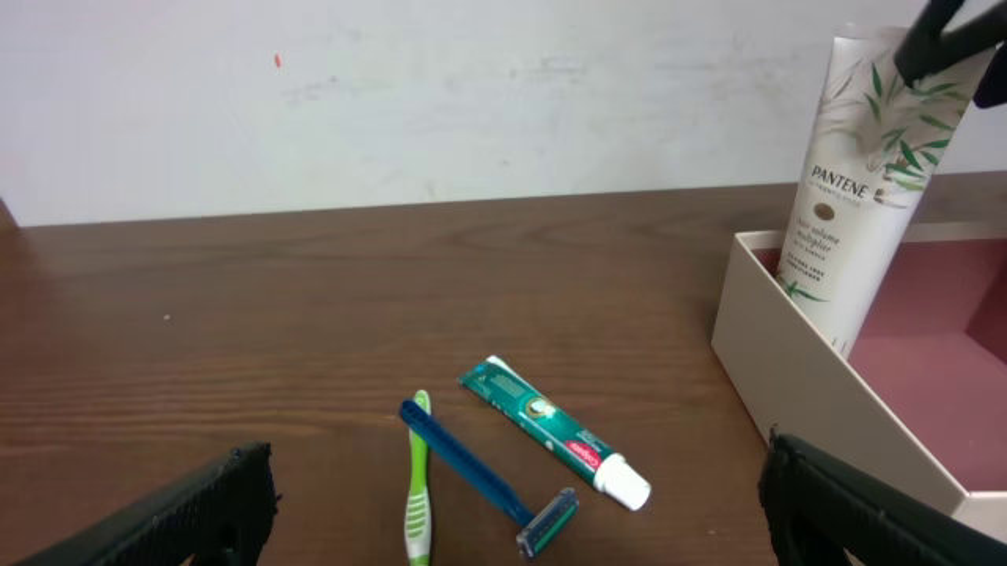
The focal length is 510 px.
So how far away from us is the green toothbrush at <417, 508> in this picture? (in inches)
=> 9.9 in.
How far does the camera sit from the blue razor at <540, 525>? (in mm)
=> 245 mm.
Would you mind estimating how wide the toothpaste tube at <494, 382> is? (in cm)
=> 2.1 cm.
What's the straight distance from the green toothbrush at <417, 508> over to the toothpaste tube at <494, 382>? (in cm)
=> 9.7 cm.
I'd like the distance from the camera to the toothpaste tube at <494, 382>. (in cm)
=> 32.7 cm.
